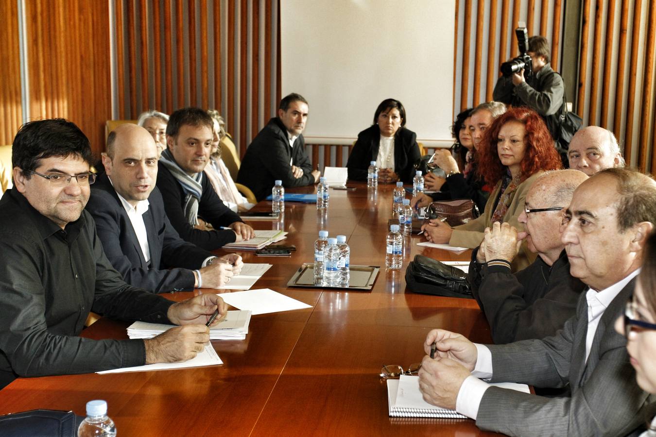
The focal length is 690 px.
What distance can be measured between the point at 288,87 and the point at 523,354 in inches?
240

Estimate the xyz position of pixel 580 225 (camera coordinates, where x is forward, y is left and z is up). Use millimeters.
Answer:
(1633, -602, -16)

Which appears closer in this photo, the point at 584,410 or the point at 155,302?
the point at 584,410

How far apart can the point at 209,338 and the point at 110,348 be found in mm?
271

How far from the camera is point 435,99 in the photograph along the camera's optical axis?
24.1 feet

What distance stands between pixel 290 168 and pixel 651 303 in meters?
4.86

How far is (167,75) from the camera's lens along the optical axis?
24.9 ft

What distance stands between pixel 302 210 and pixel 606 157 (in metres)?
1.85

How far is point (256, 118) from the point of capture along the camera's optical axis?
7617 mm

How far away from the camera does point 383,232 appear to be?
368cm

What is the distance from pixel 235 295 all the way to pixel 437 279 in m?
0.72

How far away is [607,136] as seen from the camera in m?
3.74

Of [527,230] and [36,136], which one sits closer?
[36,136]

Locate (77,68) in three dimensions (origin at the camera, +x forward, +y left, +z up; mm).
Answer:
(6641, 2428, 1455)

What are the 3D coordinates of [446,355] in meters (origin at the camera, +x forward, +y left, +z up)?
(1.79, -0.31, -0.36)

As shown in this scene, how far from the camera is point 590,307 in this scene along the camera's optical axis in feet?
5.34

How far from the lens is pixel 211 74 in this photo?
7.61 metres

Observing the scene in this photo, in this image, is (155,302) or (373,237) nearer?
(155,302)

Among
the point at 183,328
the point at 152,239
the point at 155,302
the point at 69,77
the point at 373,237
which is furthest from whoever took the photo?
the point at 69,77

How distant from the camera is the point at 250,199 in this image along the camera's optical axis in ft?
19.2

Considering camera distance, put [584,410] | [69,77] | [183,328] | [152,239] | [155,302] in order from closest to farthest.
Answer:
[584,410], [183,328], [155,302], [152,239], [69,77]

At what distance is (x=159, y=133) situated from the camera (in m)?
5.08

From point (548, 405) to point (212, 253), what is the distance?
2.02m
